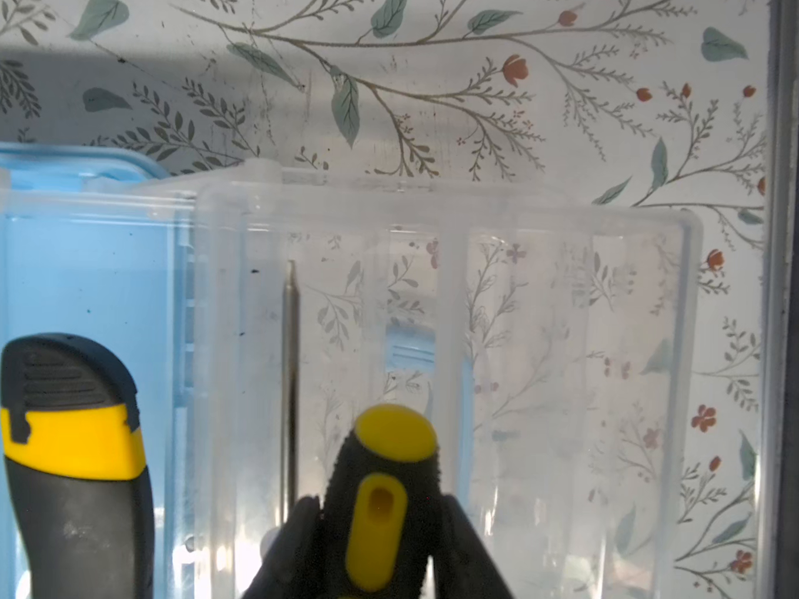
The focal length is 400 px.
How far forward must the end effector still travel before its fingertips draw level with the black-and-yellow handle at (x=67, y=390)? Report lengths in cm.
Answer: Around 3.6 cm to go.
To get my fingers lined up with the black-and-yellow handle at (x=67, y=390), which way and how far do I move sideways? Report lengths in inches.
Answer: Just about 3.7 in left.
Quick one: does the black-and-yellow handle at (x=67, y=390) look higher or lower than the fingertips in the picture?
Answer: The black-and-yellow handle at (x=67, y=390) is higher in the picture.
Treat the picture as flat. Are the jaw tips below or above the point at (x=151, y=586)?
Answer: In the picture, the jaw tips are above the point at (x=151, y=586).
